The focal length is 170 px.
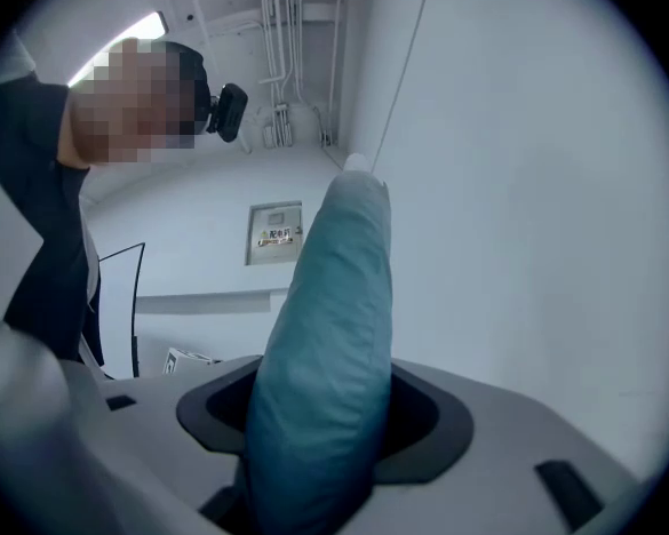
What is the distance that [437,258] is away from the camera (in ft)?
1.892

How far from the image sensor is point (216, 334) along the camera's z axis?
3.889 ft

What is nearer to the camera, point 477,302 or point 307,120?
point 477,302

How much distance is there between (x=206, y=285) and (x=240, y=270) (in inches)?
12.35

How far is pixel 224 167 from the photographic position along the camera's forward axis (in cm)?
154.9

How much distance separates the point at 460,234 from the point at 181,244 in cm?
194.0

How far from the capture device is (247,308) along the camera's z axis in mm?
1275

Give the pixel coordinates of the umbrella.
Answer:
(326, 361)

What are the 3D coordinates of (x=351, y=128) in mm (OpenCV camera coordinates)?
(170, -1265, 1335)

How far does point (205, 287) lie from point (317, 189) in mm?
1272

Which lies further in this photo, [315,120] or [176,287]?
[315,120]

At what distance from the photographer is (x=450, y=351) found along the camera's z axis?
0.505 meters

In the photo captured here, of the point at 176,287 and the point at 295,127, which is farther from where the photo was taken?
the point at 295,127

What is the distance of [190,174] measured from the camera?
1.512m

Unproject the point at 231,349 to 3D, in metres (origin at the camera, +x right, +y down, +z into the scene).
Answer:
(-0.815, 0.653, 1.164)

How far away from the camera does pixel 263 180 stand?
4.950 feet

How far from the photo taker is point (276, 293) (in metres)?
1.244

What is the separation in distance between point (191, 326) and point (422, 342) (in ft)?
5.585
